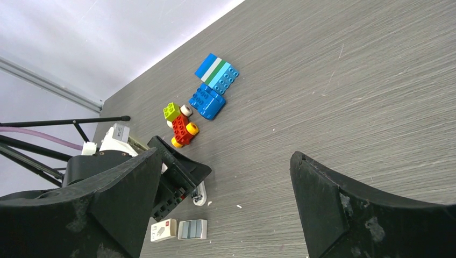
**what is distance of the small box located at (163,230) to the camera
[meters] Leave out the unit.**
0.429

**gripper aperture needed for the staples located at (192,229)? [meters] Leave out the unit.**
0.031

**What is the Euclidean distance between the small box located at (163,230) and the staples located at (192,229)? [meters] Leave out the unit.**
0.071

